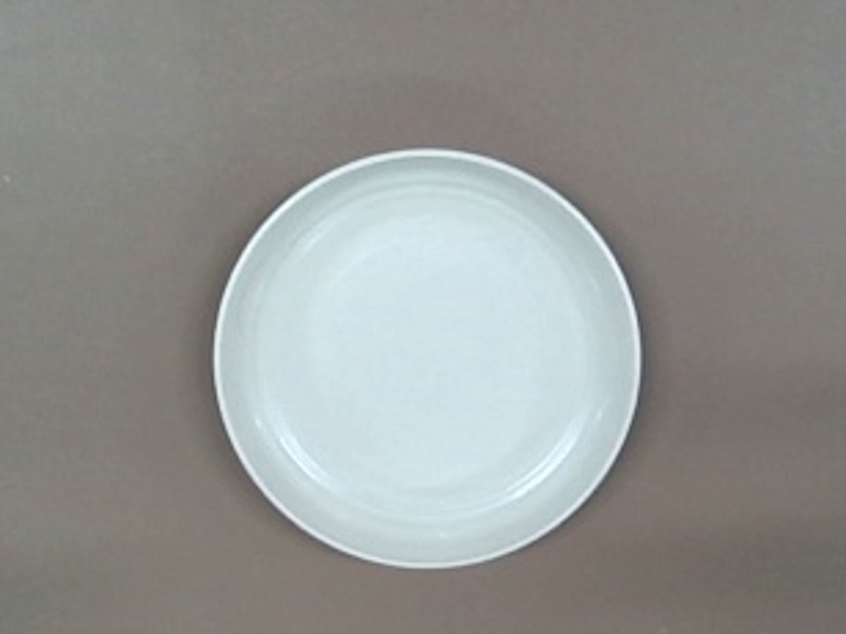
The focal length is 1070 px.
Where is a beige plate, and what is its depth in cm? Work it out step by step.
Position in the image: (429, 360)
Endpoints: (212, 359), (641, 359)
Size in the image = 641 - 212 = 429 px
Real size ≈ 20.0 cm
Distance from the camera = focal length * real size / size in the image = 1070 * 20.0 / 429 = 49.9 cm
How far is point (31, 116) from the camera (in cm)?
48.9
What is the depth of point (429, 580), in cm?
54.6
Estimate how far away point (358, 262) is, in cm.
50.2
